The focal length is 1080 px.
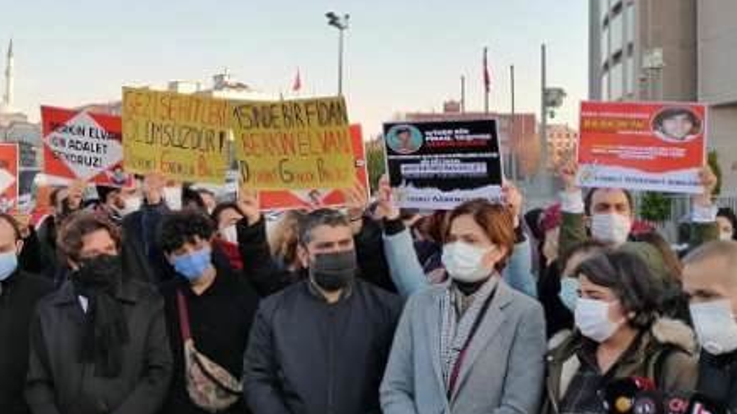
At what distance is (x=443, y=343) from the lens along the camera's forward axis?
187 inches

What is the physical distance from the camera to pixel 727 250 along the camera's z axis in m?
3.67

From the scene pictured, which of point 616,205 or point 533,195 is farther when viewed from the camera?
point 533,195

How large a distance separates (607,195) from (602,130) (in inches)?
41.3

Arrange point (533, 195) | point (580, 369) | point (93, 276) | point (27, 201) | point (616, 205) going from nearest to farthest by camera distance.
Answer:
point (580, 369) → point (93, 276) → point (616, 205) → point (27, 201) → point (533, 195)

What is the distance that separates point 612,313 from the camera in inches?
164

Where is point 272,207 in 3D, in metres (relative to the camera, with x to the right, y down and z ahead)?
(-0.67, 0.00, 7.50)

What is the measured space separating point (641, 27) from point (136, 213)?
51129 millimetres

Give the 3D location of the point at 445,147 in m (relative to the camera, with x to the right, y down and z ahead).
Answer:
(0.50, -0.39, 7.21)

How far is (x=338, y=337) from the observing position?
5.05 meters

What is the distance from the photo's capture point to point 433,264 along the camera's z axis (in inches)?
283

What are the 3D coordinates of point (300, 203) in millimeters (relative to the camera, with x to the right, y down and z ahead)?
(-480, -23, 7551)

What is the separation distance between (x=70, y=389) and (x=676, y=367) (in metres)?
2.85

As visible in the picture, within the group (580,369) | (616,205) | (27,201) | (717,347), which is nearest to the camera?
(717,347)

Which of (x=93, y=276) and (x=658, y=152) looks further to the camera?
(x=658, y=152)

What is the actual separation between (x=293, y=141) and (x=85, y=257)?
228cm

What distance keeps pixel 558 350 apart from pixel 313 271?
126 cm

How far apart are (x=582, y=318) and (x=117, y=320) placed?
2.30 meters

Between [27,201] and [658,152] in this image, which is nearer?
[658,152]

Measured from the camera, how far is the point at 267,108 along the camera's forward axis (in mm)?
7369

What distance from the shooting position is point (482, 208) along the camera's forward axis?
5067 mm

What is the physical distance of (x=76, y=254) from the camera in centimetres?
533

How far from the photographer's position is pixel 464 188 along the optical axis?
282 inches
